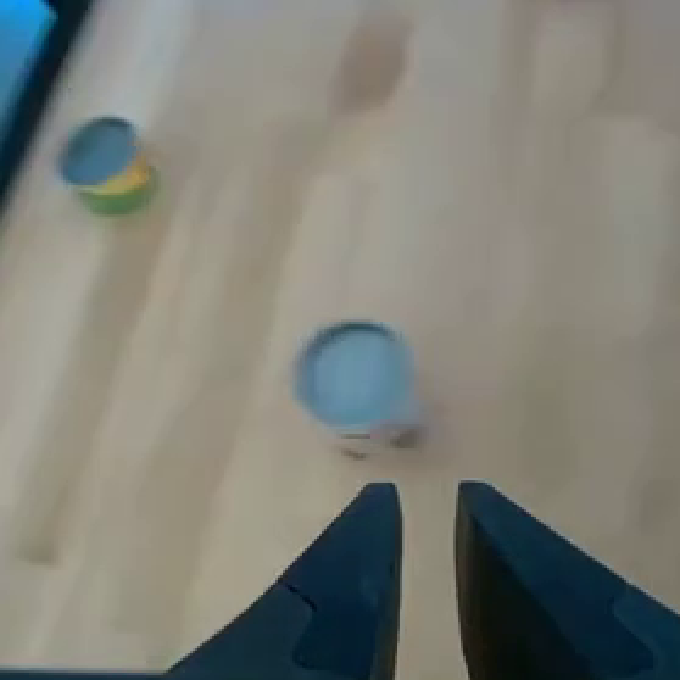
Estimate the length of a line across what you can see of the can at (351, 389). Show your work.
Real size ~ 6.2 cm
Edge pixels: (299, 399), (411, 379)
Size in the image = sqrt((411 - 299)**2 + (399 - 379)**2) = 114 px
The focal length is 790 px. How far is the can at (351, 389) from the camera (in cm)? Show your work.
Depth = focal length * real size / size in the image = 790 * 6.2 / 114 = 43.0 cm
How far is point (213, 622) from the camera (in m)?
0.45
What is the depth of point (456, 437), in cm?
45.5
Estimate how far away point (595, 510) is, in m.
0.42
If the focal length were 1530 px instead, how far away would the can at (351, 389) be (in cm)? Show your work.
Depth = focal length * real size / size in the image = 1530 * 6.2 / 114 = 83.2 cm
